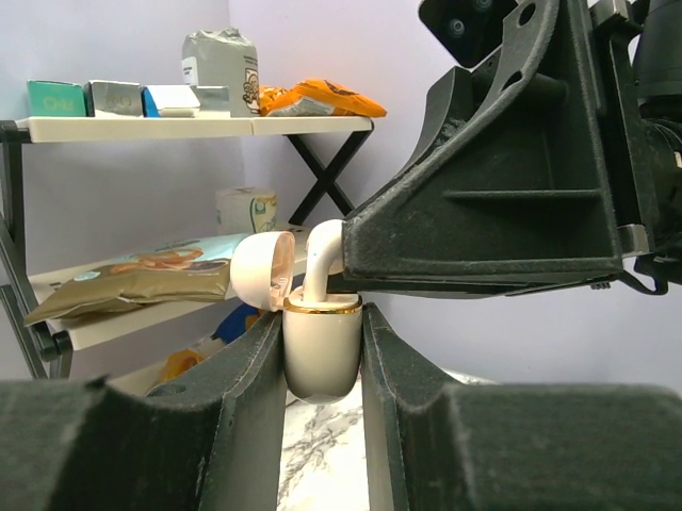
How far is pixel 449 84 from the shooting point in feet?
0.585

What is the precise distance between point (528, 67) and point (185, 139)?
0.770 metres

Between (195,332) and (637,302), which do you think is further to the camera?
(195,332)

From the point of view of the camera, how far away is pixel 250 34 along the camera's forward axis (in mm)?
836

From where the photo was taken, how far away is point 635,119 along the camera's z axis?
5.46 inches

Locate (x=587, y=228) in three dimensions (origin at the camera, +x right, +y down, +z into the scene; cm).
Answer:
(7.4, -1.0, 12.6)

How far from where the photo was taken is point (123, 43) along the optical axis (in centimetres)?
66.8

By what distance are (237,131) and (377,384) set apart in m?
0.480

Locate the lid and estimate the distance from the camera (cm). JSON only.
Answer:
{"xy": [264, 272], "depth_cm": 11.6}

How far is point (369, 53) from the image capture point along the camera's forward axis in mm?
726

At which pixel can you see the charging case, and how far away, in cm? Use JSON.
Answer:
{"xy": [323, 351], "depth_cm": 9.8}

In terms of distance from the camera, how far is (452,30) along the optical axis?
7.92 inches

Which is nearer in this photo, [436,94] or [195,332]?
[436,94]

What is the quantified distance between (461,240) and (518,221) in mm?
22

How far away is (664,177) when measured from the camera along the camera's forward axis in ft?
0.523

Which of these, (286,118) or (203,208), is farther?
(203,208)

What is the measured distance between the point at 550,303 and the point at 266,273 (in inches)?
26.62

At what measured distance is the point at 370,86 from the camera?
740 millimetres

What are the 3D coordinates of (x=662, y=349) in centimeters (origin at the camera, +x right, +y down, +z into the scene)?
(47.9, 13.4, 62.1)
